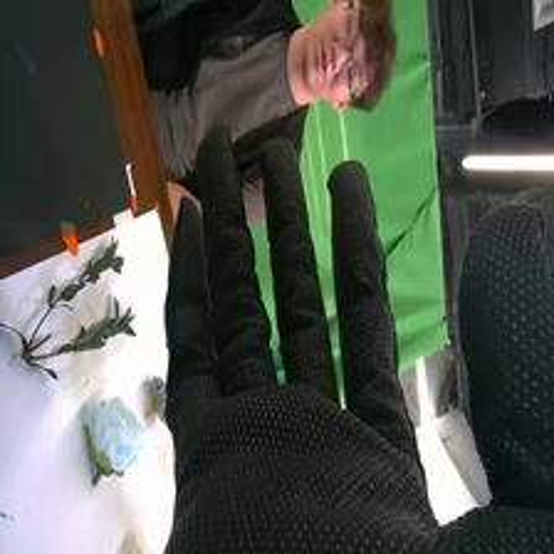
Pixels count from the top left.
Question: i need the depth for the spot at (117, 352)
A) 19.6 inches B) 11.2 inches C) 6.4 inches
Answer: B)

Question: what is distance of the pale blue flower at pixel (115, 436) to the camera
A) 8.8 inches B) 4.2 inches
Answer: A)

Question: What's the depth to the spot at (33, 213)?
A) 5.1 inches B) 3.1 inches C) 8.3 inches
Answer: C)

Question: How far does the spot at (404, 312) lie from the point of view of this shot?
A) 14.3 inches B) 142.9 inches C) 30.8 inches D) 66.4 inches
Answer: D)

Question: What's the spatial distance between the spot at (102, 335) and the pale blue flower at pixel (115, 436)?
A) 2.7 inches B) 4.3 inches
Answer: A)

